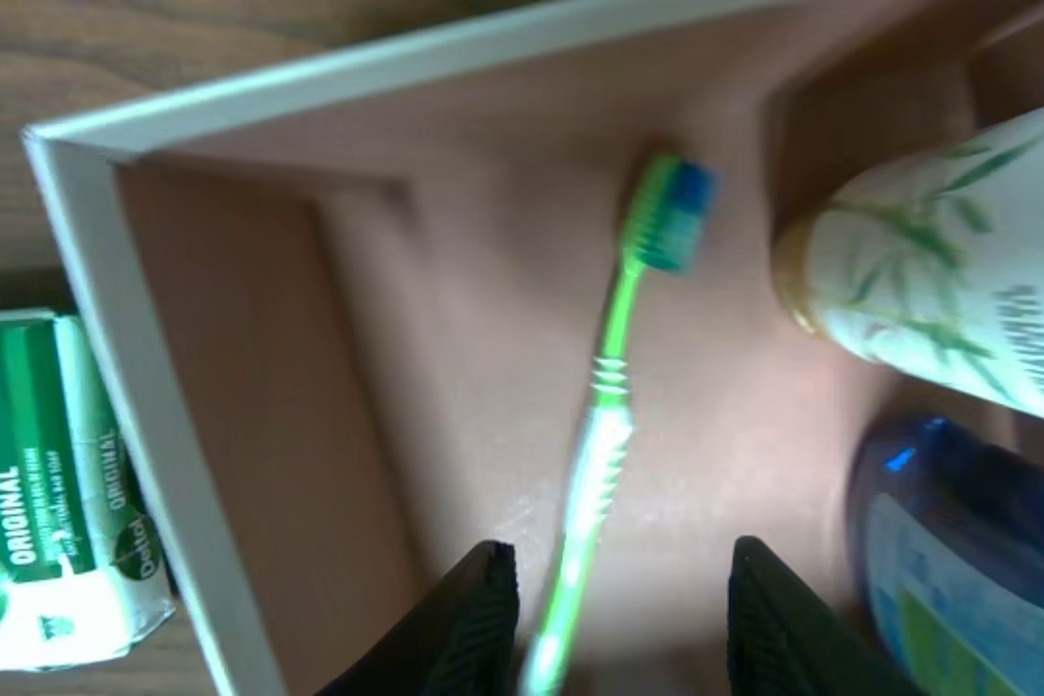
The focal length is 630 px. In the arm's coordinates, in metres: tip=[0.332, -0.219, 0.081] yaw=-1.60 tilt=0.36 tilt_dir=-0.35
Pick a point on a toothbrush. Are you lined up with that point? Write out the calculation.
Toothbrush: pixel (664, 225)
Spot straight below the gripper: (566, 429)
Offset right in the picture: about 0.026 m
Offset up in the picture: about 0.058 m
Picture right, in the arm's axes = (cos(yaw), sin(yaw)) = (cos(-1.60), sin(-1.60)) = (-0.029, -1.000)
Picture up, in the arm's axes = (-sin(yaw), cos(yaw)) = (1.000, -0.029)
Move = offset right * picture right + offset up * picture up = 0.026 * (-0.029, -1.000) + 0.058 * (1.000, -0.029) = (0.057, -0.028) m
Target = tip + move = (0.332, -0.219) + (0.057, -0.028) = (0.389, -0.247) m
Distance to move = sqrt(0.057^2 + (-0.028)^2) = 0.064 m
Lined up (within 0.02 m)? 0.064 >= 0.02, so no
